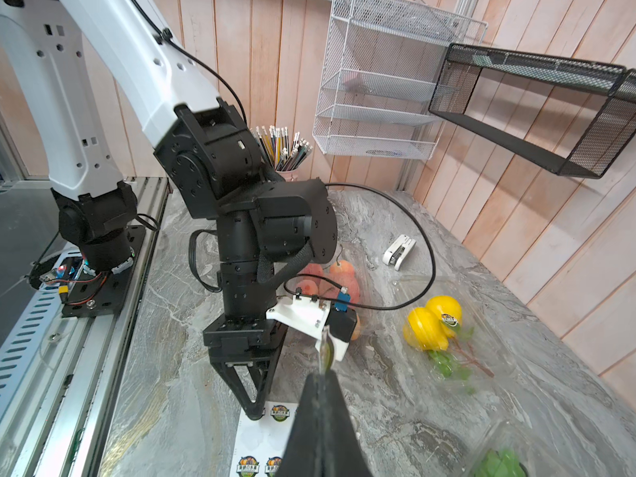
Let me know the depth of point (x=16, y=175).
595 mm or so.
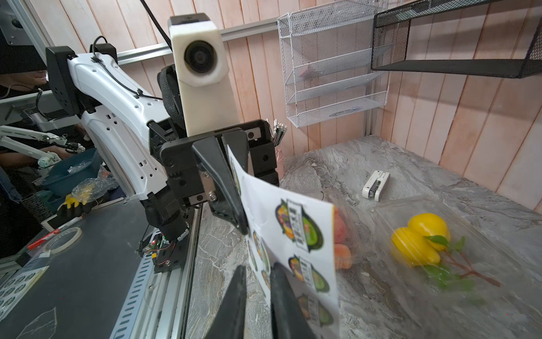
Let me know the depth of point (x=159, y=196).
430 mm or so.
